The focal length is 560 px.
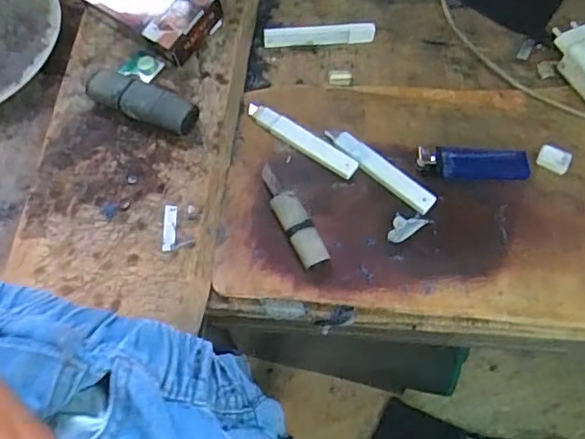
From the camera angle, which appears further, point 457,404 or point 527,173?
point 457,404

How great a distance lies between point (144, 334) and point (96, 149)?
14.6 cm

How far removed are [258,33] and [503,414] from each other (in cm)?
93.7

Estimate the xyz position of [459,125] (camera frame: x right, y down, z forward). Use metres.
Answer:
(0.129, -0.072, 0.435)

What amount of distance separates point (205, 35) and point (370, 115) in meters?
0.141

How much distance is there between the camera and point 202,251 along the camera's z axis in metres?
0.369

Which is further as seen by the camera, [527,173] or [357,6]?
[357,6]

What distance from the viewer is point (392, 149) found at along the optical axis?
41.8 centimetres

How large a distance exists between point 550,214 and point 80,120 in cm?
34.5

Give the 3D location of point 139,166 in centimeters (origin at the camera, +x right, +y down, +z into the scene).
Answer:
(-10.7, -3.7, 39.4)

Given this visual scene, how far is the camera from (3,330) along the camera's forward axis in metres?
0.300

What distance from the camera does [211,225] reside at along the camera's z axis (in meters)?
0.378

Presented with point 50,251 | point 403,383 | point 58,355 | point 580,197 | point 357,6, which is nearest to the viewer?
point 58,355

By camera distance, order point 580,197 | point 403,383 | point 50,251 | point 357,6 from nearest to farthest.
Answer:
point 50,251 < point 580,197 < point 357,6 < point 403,383

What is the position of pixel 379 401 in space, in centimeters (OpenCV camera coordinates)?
(17.2, 36.0, 111.4)

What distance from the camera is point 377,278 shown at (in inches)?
14.77

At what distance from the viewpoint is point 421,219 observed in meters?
0.394

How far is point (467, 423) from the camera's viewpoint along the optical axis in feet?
3.596

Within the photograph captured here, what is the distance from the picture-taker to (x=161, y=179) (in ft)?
1.272

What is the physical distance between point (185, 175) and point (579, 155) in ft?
0.959

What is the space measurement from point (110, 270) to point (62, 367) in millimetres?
80

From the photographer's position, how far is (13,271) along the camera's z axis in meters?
0.361
